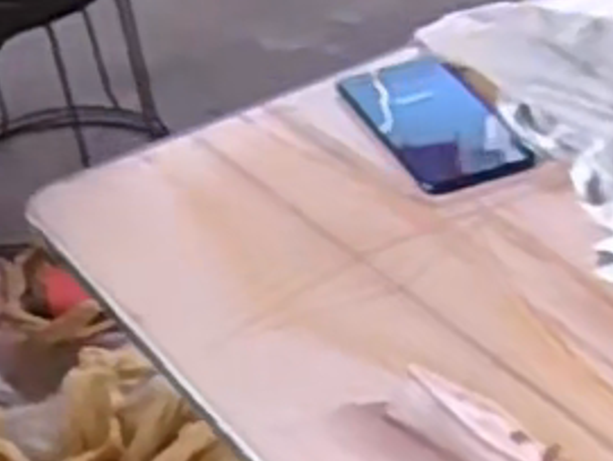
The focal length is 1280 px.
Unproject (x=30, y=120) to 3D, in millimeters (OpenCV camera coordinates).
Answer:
(-369, -147, 1762)

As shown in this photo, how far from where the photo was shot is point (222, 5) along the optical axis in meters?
2.05

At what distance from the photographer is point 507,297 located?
2.132 feet

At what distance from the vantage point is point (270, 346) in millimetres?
625

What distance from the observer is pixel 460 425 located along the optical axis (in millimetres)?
576

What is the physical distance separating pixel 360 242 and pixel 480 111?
0.480ft

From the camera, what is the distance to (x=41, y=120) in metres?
1.77

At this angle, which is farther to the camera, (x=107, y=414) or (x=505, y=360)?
(x=107, y=414)

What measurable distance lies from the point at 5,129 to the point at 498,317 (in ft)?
4.06

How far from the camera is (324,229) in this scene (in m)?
0.70

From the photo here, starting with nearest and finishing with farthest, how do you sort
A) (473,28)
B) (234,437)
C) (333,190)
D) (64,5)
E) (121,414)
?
(234,437)
(333,190)
(473,28)
(121,414)
(64,5)

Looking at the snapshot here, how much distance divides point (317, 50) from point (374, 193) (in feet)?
4.12

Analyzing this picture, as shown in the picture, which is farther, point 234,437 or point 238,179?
point 238,179

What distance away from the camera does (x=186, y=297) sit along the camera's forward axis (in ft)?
2.15

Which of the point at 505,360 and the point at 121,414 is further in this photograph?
the point at 121,414

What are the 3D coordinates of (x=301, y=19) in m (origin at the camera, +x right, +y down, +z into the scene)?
(-0.006, -0.333, 2.029)

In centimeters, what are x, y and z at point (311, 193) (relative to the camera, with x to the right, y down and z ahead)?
(0.3, -2.1, 73.5)

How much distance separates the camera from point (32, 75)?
1.75 metres

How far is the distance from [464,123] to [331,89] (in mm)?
107

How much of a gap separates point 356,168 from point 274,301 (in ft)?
0.45

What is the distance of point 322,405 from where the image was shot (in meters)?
0.60

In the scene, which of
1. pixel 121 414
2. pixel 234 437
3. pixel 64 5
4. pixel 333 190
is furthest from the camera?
pixel 64 5

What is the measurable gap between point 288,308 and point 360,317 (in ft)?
0.12
